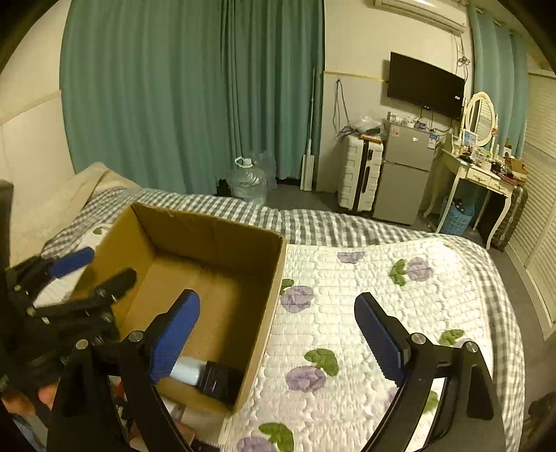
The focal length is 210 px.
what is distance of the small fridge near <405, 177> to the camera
54.5 inches
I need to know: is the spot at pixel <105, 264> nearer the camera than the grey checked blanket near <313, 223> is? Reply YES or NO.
YES
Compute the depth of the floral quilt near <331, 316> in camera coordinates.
10.4 inches
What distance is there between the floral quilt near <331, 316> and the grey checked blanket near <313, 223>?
7.3 inches
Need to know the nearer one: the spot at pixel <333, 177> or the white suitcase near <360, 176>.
The white suitcase near <360, 176>
